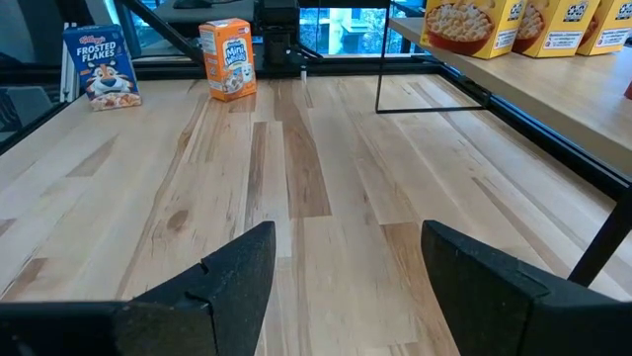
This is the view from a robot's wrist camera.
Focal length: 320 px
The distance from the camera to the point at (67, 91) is 57 centimetres.
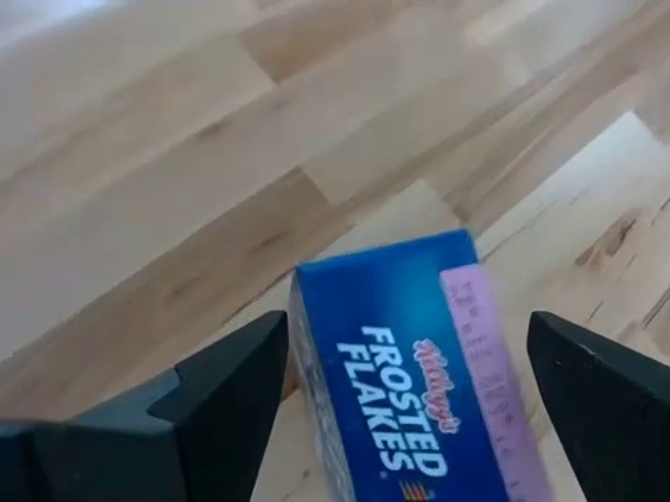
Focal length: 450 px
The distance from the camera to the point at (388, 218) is 24 centimetres.
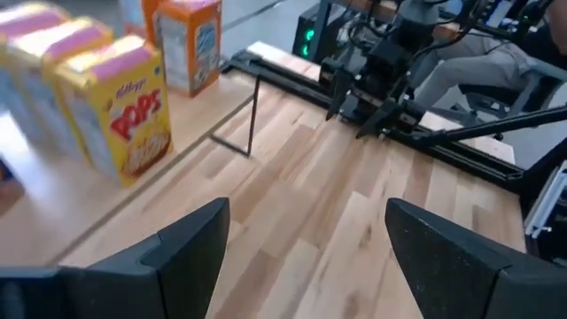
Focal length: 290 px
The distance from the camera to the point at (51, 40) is 23 centimetres.
